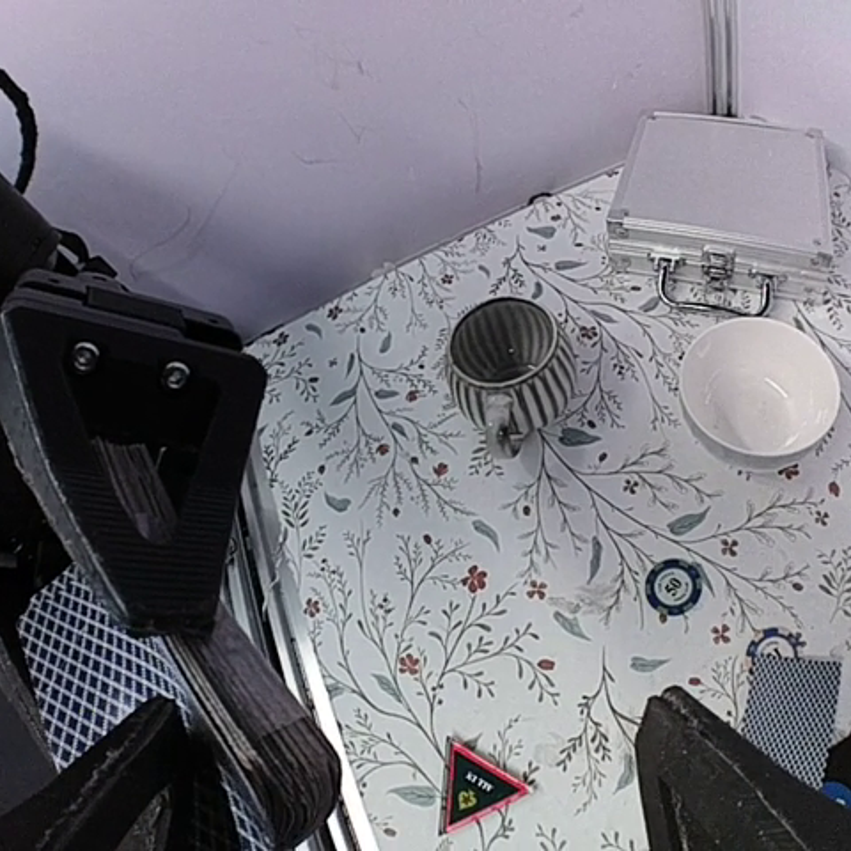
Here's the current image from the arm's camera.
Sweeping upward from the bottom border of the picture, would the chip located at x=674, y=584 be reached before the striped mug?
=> Yes
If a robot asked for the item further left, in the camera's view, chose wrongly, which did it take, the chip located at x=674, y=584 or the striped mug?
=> The chip
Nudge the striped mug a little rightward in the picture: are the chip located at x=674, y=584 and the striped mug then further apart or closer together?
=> Closer together
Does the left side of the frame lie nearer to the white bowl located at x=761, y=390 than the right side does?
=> No
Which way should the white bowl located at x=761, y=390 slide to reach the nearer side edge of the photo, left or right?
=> Right
